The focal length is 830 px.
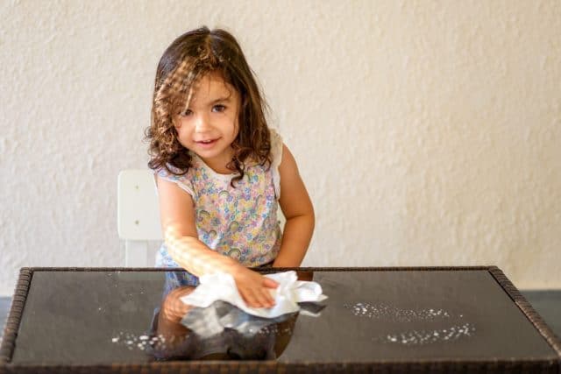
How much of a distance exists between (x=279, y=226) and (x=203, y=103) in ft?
1.29

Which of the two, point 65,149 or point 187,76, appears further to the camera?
point 65,149

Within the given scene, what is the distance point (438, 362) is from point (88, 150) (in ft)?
5.68

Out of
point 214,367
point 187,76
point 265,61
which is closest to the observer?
point 214,367

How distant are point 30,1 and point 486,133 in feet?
4.66

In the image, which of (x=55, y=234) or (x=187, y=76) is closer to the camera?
(x=187, y=76)

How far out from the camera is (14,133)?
246cm

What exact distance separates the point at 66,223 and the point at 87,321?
5.01 ft

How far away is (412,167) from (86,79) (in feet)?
3.35

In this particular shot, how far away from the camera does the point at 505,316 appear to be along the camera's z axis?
3.67 feet

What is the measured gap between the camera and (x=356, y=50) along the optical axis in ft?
8.13

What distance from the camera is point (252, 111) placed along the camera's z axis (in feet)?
5.14

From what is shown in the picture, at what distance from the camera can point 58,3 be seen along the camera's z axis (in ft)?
7.82

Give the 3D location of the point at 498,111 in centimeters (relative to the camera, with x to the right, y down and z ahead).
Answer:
(68, -23, 259)

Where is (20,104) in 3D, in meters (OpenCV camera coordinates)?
(-0.76, -0.24, 2.44)

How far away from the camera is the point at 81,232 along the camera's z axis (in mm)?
2543

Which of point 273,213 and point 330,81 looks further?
point 330,81

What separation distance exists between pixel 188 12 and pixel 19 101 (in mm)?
560

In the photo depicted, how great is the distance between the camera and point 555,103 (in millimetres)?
2613

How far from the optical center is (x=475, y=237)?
8.79 feet

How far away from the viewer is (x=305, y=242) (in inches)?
65.0

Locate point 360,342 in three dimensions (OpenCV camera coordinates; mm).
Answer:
(97, 188, 1003)

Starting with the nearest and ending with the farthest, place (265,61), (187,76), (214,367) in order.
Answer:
(214,367) < (187,76) < (265,61)
